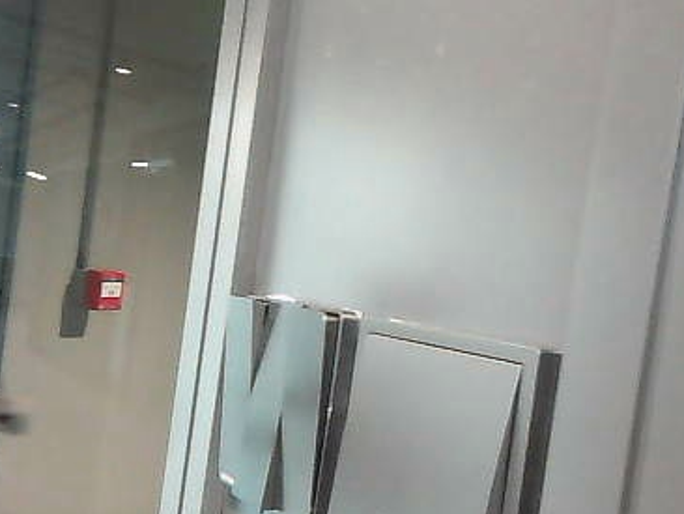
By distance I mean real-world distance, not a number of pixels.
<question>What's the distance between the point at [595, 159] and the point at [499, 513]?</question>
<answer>Roughly 103 mm in a straight line.</answer>
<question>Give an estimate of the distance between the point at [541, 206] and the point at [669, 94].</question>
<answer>Looks like 50 mm.</answer>
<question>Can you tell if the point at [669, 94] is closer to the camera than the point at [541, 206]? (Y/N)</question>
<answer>Y</answer>
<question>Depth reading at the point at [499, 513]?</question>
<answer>240 mm or so.</answer>
